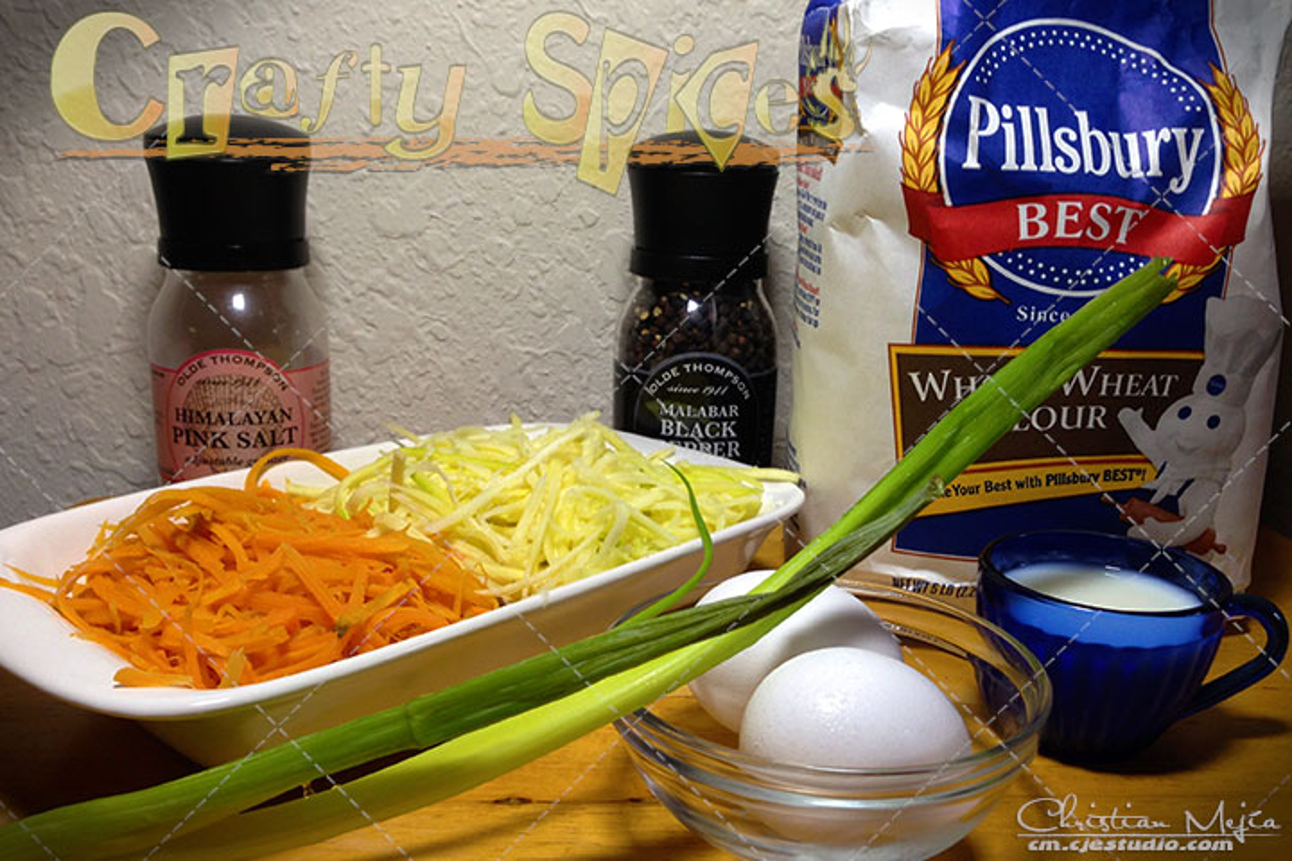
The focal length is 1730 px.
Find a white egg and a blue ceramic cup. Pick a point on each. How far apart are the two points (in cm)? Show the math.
White egg: at (851, 714), depth ≈ 43.9 cm
Blue ceramic cup: at (1122, 646), depth ≈ 47.5 cm
Difference across the image ≈ 8.0 cm
Depth difference = 47.5 - 43.9 = 3.6 cm
Total distance = sqrt(difference across the image^2 + depth difference^2) = sqrt(8.0^2 + 3.6^2) = 8.8 cm
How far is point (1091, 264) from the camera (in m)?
0.568
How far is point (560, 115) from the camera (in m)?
0.667
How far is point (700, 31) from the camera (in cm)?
66.5
